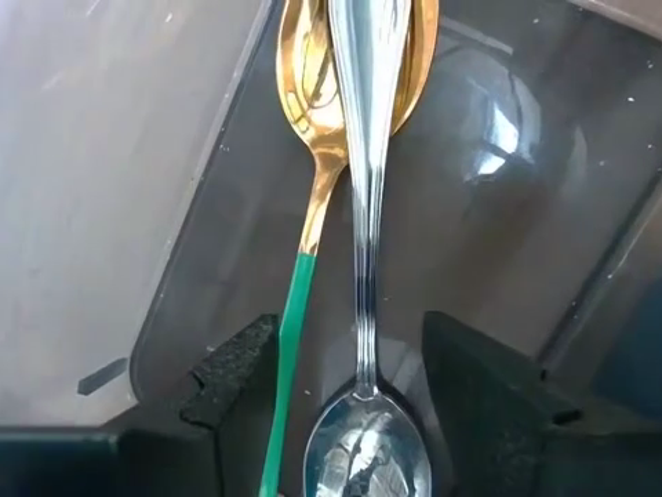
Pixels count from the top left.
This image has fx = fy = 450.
Prompt: If the jaws kept going straight ahead, would they pass within 0.04 m of the green handle at [294, 307]? True or false?
Response: true

Prompt: Do we move right or left to line up with the dark grey bin at [113, 236]?
Response: Looks like left.

Prompt: Distance, please: fingertips to the silver spoon at [363, 276]. Round it.
Response: The gap is 0.03 m.

Prompt: How far from the camera would you say the dark grey bin at [113, 236] is? Round it.
Response: Roughly 0.16 m from the viewpoint.

